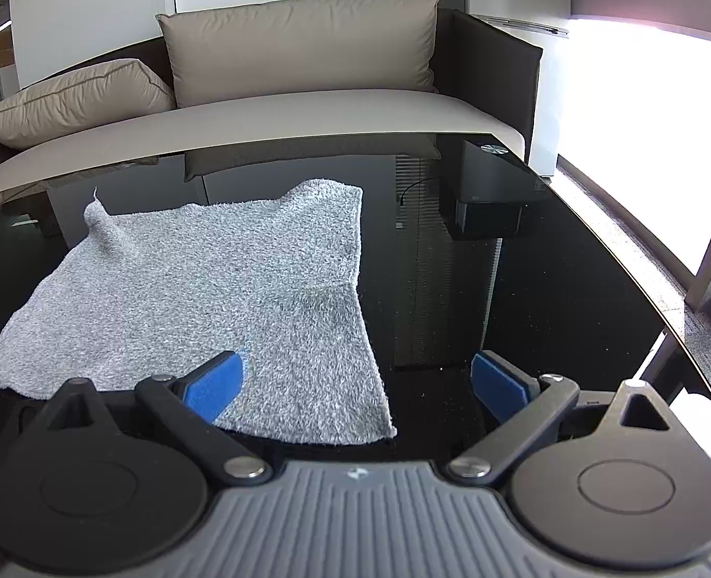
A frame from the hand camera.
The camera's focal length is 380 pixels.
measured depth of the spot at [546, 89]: 132 centimeters
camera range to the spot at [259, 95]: 116 centimeters
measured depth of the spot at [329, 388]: 19 centimeters
